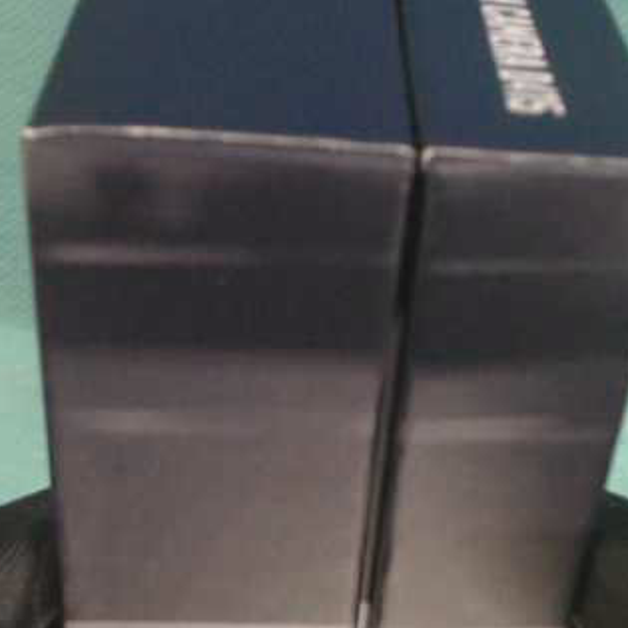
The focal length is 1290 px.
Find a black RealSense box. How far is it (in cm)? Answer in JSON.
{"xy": [220, 140], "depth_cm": 9.5}
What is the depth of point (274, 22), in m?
0.110
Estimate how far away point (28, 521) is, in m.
0.130
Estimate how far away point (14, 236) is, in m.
0.226
